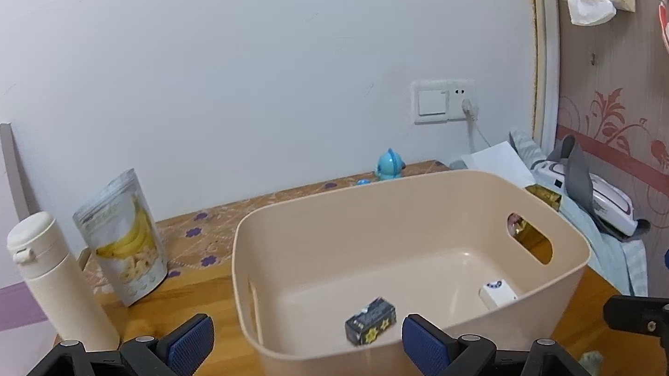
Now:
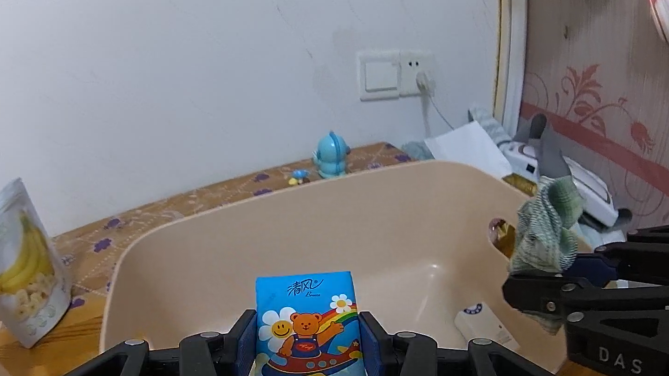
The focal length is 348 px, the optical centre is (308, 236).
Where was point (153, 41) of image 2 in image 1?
[243, 67]
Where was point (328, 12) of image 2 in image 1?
[386, 48]
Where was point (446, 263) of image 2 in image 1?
[476, 251]
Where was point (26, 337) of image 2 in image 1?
[127, 297]
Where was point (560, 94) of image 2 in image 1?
[589, 117]
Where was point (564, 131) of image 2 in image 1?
[593, 150]
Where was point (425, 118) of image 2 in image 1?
[471, 140]
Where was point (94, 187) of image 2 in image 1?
[187, 185]
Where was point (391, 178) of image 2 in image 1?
[433, 182]
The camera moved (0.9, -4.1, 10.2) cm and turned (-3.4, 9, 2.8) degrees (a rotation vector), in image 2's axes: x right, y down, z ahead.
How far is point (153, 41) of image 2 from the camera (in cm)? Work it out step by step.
Same point in image 1: (243, 67)
Lens distortion: too large to triangulate
Depth by eye ≈ 39.2 cm
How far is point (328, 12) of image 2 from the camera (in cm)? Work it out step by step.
Same point in image 1: (386, 48)
Lens distortion: too large to triangulate
Depth by eye ≈ 47.0 cm
